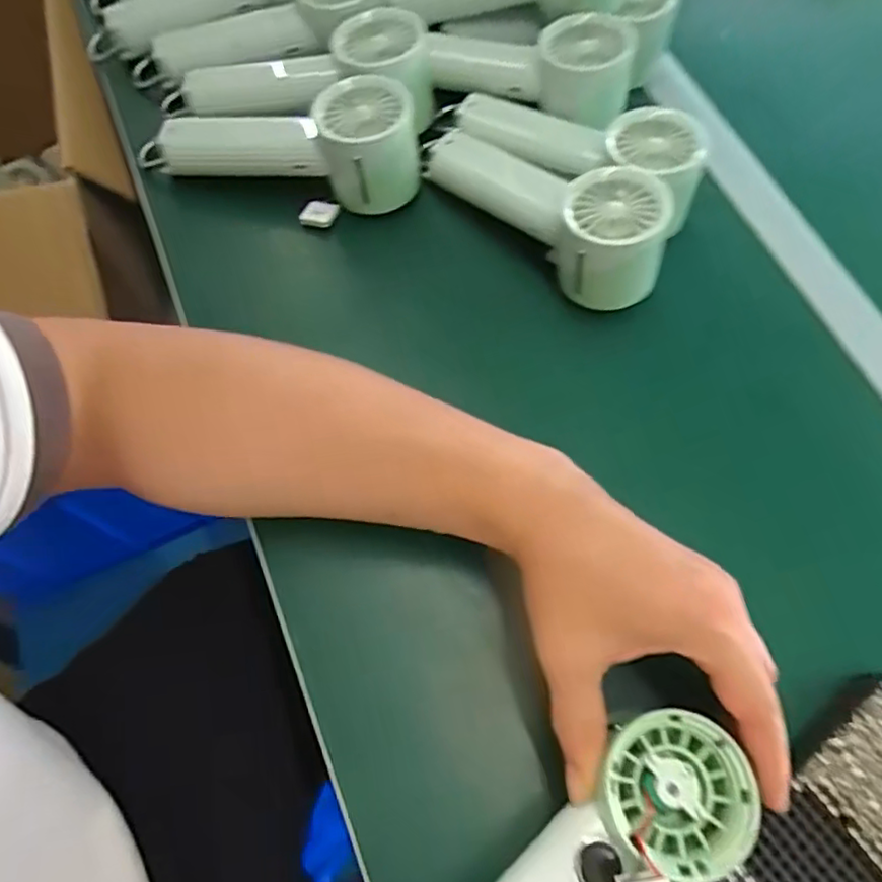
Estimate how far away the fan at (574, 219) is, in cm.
41.9
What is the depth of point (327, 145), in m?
0.41
